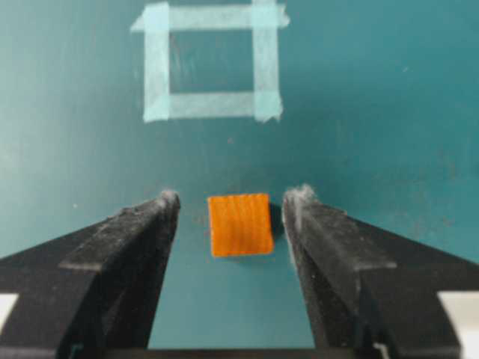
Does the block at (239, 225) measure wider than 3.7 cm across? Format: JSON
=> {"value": false}
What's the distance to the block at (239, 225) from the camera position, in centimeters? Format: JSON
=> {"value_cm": 19.2}
